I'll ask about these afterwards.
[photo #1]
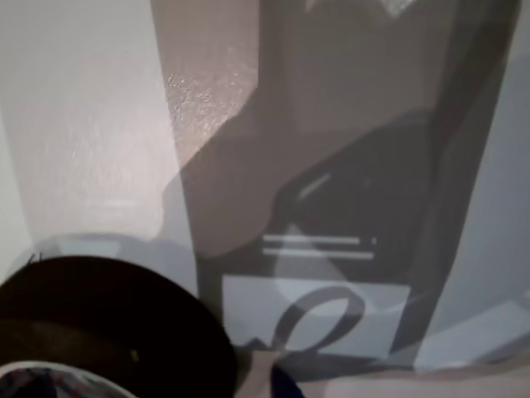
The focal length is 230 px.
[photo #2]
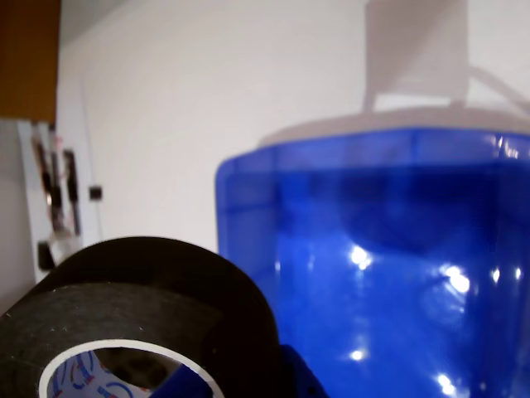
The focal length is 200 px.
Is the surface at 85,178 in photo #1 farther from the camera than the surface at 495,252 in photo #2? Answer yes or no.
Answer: no
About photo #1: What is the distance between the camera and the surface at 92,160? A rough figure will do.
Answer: 7 centimetres
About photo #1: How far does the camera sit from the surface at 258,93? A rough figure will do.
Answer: 6 centimetres
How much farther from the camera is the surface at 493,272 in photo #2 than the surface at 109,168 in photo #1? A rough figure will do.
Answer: 6 centimetres
